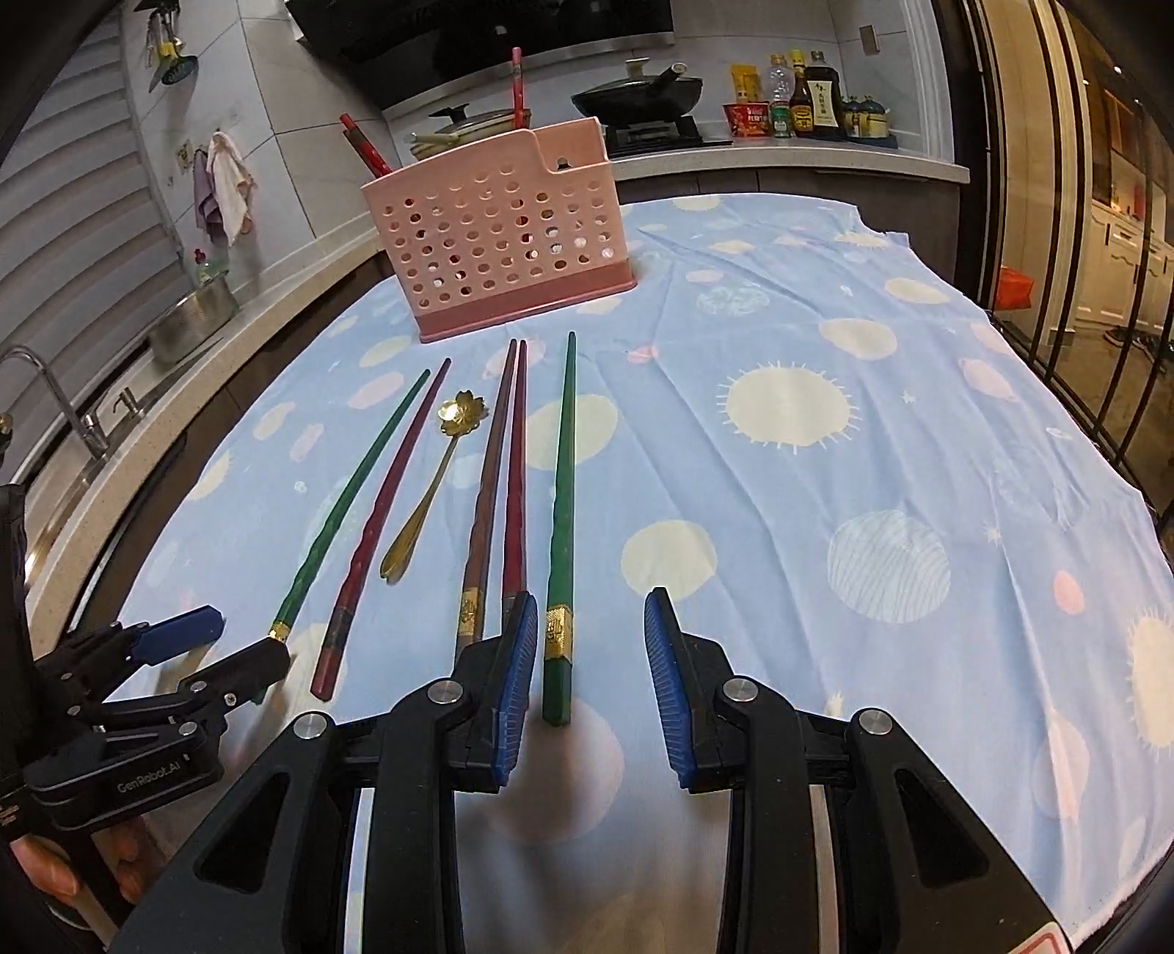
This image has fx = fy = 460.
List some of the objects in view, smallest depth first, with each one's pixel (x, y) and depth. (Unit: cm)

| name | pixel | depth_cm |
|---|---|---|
| green chopstick | [558, 643] | 13.8 |
| dark red chopstick | [328, 665] | 14.7 |
| red chopstick | [513, 580] | 16.0 |
| green chopstick | [281, 627] | 16.5 |
| gold flower spoon | [459, 416] | 23.6 |
| red chopstick | [366, 150] | 26.4 |
| pink plastic basket | [507, 226] | 28.4 |

